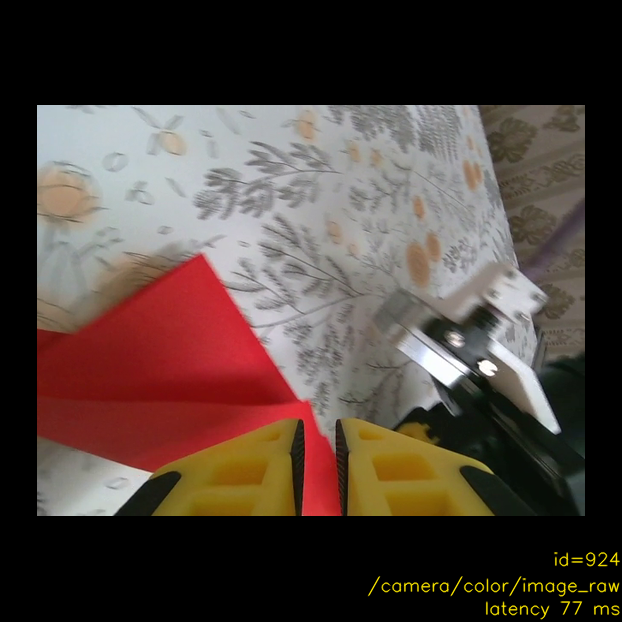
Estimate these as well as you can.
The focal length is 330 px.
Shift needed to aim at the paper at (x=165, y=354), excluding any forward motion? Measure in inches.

left 2.2, then up 0.2

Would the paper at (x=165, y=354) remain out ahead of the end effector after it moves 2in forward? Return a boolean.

False

